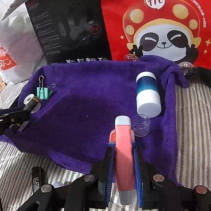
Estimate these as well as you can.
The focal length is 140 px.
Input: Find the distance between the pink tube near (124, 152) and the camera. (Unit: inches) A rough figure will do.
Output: Approx. 4 in
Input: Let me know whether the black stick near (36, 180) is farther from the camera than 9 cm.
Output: Yep
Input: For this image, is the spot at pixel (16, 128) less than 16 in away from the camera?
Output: Yep
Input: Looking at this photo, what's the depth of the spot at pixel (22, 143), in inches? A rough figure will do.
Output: Approx. 8 in
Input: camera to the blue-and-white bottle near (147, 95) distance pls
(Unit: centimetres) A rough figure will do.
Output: Approx. 19 cm
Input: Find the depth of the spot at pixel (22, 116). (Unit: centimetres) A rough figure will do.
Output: Approx. 20 cm
